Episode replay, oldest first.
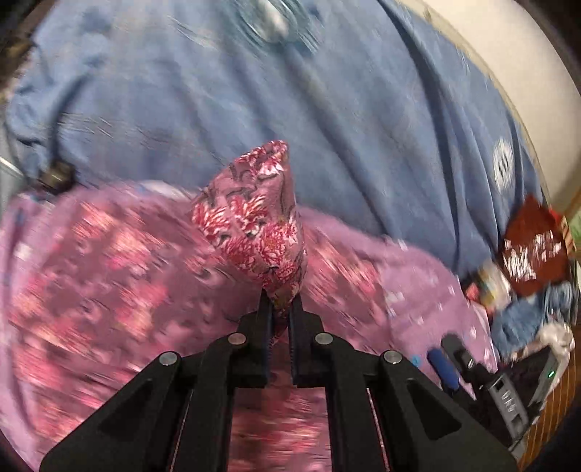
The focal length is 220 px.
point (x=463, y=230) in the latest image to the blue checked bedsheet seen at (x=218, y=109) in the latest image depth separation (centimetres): 11
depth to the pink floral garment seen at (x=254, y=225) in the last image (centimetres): 9
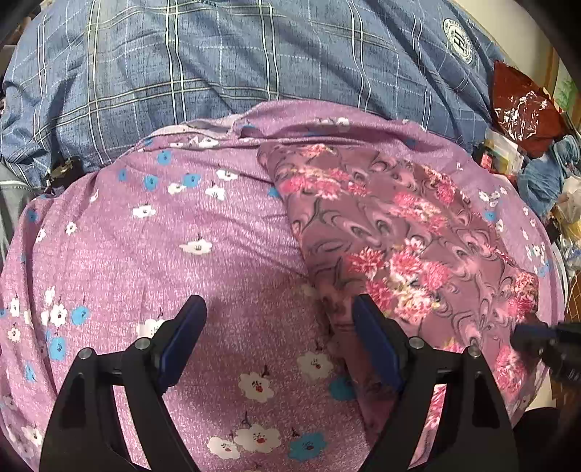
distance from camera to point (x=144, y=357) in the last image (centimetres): 6
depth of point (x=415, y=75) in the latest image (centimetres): 27
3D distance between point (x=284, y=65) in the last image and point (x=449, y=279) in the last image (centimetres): 32
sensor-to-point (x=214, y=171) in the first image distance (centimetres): 26
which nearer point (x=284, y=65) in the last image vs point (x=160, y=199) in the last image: point (x=160, y=199) in the last image
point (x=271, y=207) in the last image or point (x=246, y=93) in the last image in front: point (x=271, y=207) in the last image
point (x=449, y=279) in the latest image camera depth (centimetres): 13
